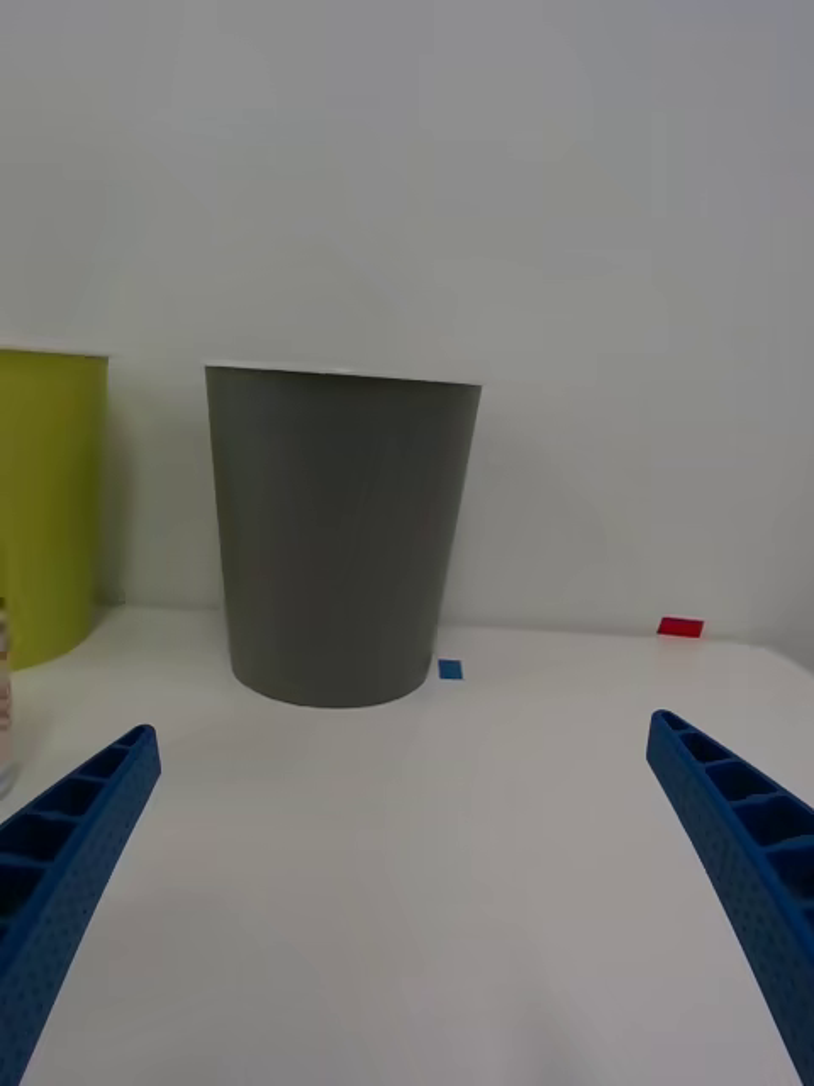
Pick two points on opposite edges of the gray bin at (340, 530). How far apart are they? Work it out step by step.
True size ≈ 16.7 cm
Edges: (218, 533), (452, 548)
Size in pixels = √((452 − 218)² + (548 − 533)²) = 234 px
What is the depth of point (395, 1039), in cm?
23.5
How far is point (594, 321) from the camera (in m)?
0.574
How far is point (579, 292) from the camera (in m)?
0.567
